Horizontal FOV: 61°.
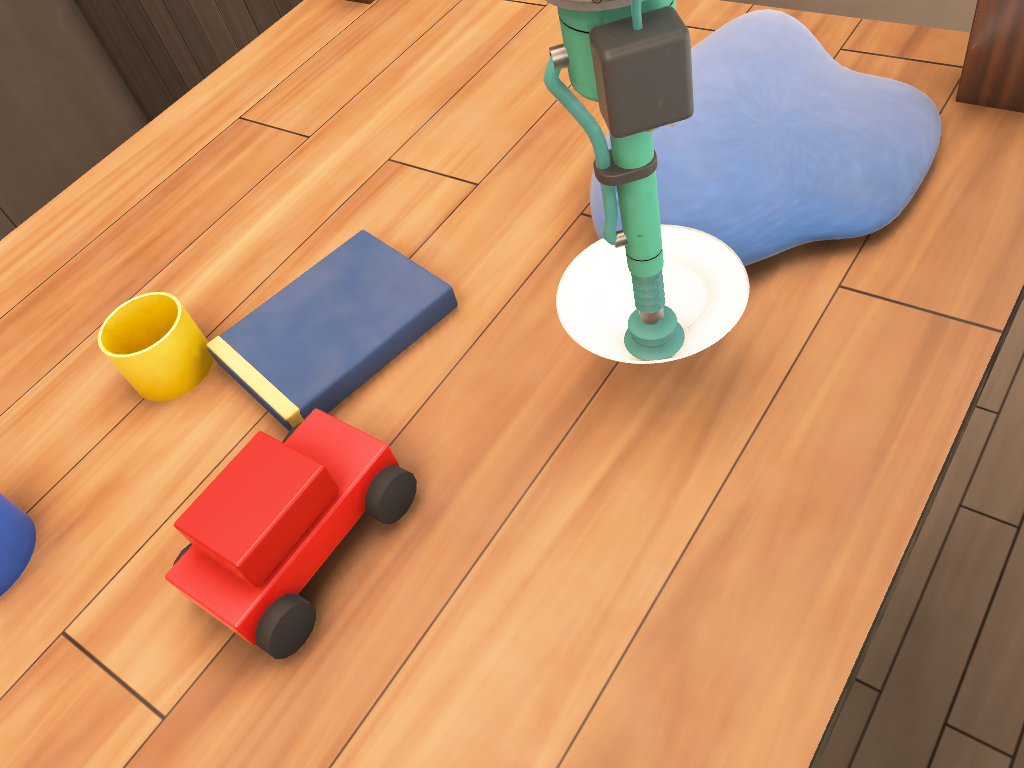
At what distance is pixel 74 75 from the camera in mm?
1799

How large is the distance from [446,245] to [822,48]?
0.344m

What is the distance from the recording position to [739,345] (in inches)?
21.79

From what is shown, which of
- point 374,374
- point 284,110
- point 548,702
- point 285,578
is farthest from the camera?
point 284,110

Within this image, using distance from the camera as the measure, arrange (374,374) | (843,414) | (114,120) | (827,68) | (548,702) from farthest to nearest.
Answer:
(114,120) > (827,68) > (374,374) > (843,414) > (548,702)

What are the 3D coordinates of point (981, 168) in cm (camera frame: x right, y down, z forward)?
(33.1, -15.2, 60.8)

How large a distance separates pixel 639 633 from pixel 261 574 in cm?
20.1

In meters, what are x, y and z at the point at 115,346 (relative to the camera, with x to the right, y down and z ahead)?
(-0.287, -0.027, 0.626)

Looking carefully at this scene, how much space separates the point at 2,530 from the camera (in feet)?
1.776

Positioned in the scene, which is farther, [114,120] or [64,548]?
[114,120]

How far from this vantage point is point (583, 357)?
1.882 feet

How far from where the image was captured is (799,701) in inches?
16.24

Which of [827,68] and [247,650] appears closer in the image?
[247,650]

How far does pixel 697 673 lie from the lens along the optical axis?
430 millimetres

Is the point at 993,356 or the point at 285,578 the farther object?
the point at 993,356

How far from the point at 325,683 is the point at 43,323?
1.423ft

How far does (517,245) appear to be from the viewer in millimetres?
656

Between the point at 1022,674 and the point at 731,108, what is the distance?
0.897 m

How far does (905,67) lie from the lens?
2.281 ft

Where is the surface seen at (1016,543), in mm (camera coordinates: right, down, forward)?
(710, 224, 1215)

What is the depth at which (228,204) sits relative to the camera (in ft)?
2.517

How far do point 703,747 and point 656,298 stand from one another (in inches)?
8.61

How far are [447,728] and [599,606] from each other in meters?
0.100
